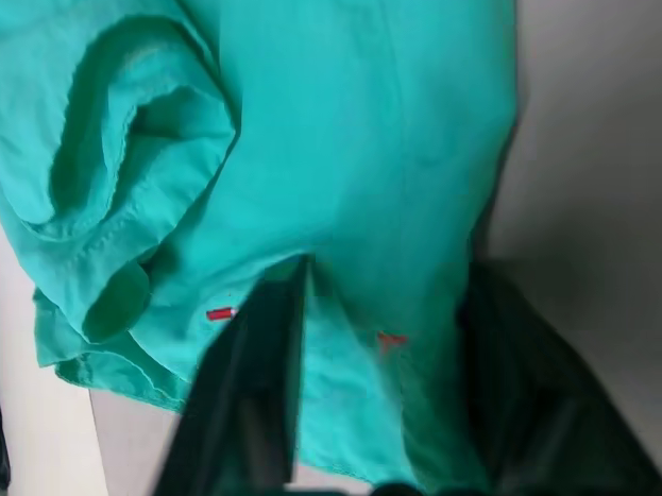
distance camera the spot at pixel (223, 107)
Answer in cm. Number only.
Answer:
11.2
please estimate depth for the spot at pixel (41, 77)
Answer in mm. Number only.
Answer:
119
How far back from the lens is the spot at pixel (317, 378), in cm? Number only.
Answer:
11.5
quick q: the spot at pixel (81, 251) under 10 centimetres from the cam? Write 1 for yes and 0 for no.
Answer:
0
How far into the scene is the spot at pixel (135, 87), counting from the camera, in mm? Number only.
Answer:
113
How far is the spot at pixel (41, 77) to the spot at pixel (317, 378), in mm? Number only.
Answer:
117
